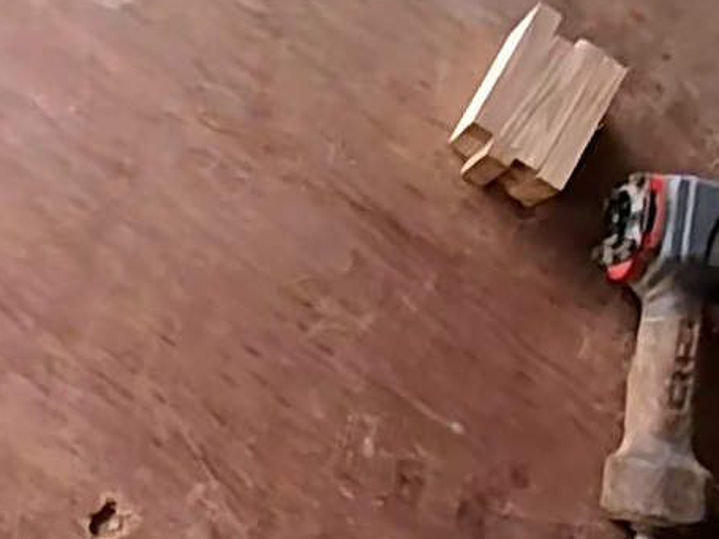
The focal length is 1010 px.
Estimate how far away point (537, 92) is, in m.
0.556
